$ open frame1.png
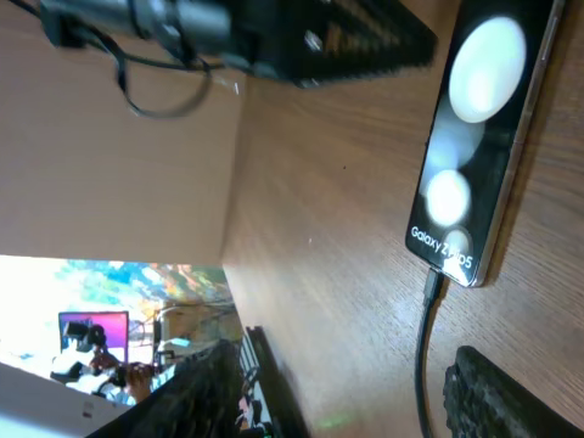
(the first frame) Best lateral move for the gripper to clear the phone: left.
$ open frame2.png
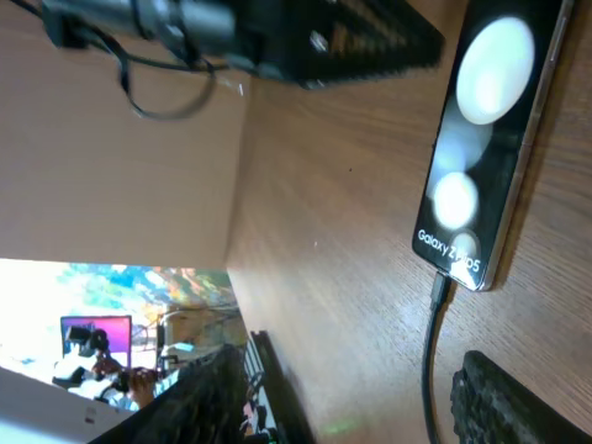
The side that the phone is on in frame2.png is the right.
